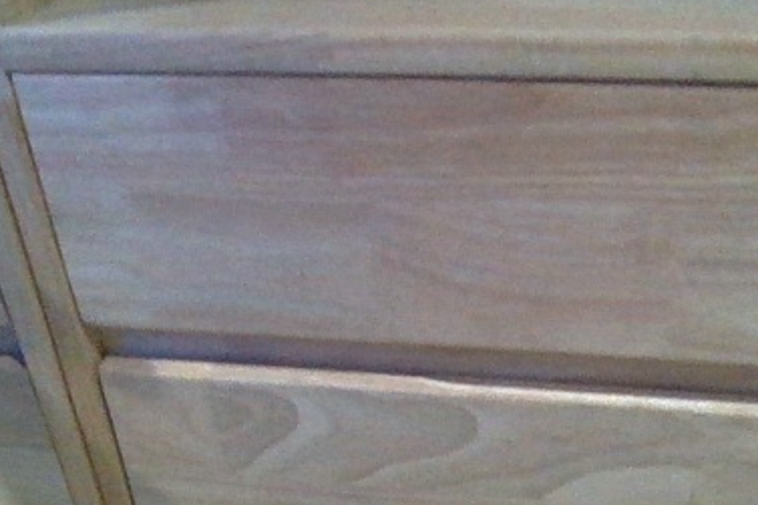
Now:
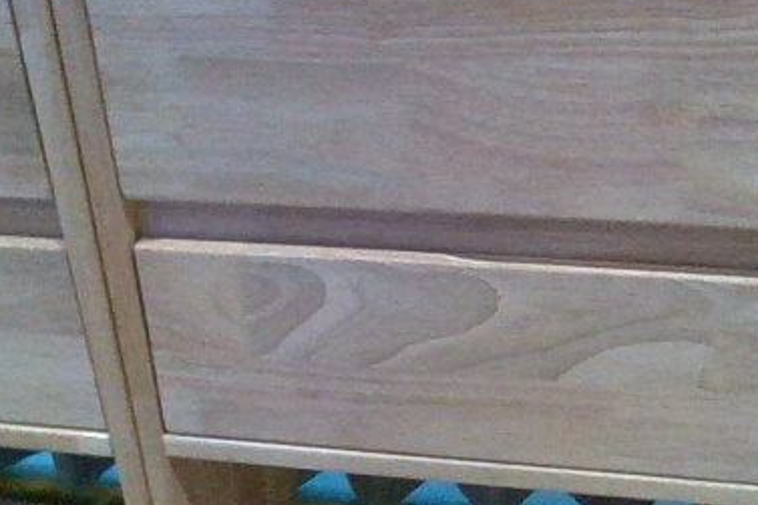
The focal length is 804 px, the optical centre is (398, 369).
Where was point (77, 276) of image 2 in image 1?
[41, 395]
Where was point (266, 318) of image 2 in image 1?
[238, 437]
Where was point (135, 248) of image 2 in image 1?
[100, 370]
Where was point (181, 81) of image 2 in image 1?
[136, 216]
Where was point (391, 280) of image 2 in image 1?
[365, 406]
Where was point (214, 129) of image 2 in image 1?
[172, 263]
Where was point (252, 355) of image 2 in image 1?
[226, 470]
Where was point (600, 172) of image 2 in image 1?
[582, 309]
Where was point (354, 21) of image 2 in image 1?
[315, 162]
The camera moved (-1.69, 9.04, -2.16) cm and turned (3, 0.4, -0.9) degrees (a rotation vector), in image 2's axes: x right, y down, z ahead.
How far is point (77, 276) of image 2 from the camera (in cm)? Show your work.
Match in image 1: (41, 395)
Lens distortion: small
With the camera's turn undone = (41, 395) rotated by (-3, -0.4, 0.9) degrees = (33, 432)
Parallax in y = 432 - 276 = 156 px
Pixels from centre = 432 - 369 = 63 px
Depth = (focal length * move down - pixels from centre * move ahead) / parallax = (804 * 9.04 - 63 * (-2.16)) / 156 = (7268.16 - (-136.08)) / 156 = 7404.24 / 156 = 47.5 cm
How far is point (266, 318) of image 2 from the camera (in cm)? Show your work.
Match in image 1: (238, 437)
Lens distortion: small
With the camera's turn undone = (238, 437) rotated by (-3, -0.4, 0.9) degrees = (230, 477)
Parallax in y = 477 - 318 = 159 px
Pixels from centre = 477 - 369 = 108 px
Depth = (focal length * move down - pixels from centre * move ahead) / parallax = (804 * 9.04 - 108 * (-2.16)) / 159 = (7268.16 - (-233.28)) / 159 = 7501.44 / 159 = 47.2 cm
